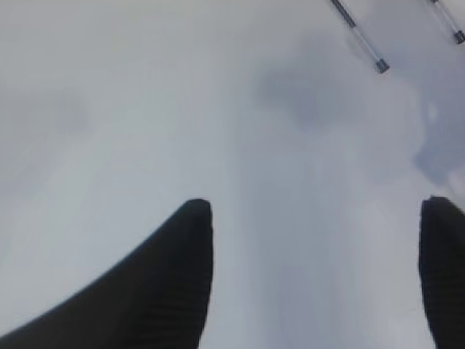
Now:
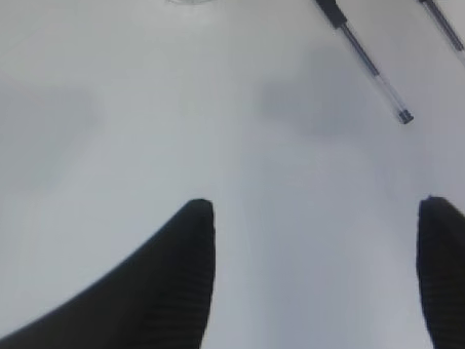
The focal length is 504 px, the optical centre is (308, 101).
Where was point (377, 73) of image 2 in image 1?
[353, 25]
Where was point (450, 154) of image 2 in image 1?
[425, 101]
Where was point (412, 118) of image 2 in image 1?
[388, 67]
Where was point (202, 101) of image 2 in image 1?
[184, 54]
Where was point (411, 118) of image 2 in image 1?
[387, 67]
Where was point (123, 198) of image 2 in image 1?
[111, 148]
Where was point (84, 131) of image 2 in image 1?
[70, 85]
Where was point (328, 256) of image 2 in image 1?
[311, 198]
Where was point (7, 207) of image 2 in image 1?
out of view
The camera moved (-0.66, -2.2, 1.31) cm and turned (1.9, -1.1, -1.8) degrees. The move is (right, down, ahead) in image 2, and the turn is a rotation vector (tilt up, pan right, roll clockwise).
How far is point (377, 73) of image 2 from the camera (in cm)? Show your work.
Match in image 1: (353, 25)
Lens distortion: small
Without the rotation = (353, 25) rotated by (-1.9, 1.1, 1.8) degrees = (365, 43)
Shift in y = 43 − 73 = -30 px
Pixels from centre = 43 − 101 = -58 px
Depth = (focal length × move down − pixels from centre × move ahead) / shift = (504 × (-2.2) − (-58) × 1.31) / (-30) = (-1108.8 − (-75.98)) / (-30) = -1032.82 / (-30) = 34.4 cm
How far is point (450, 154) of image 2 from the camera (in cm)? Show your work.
Match in image 1: (425, 101)
Lens distortion: small
Without the rotation = (425, 101) rotated by (-1.9, 1.1, 1.8) degrees = (435, 122)
Shift in y = 122 − 154 = -32 px
Pixels from centre = 122 − 101 = 21 px
Depth = (focal length × move down − pixels from centre × move ahead) / shift = (504 × (-2.2) − 21 × 1.31) / (-32) = (-1108.8 − 27.51) / (-32) = -1136.31 / (-32) = 35.5 cm
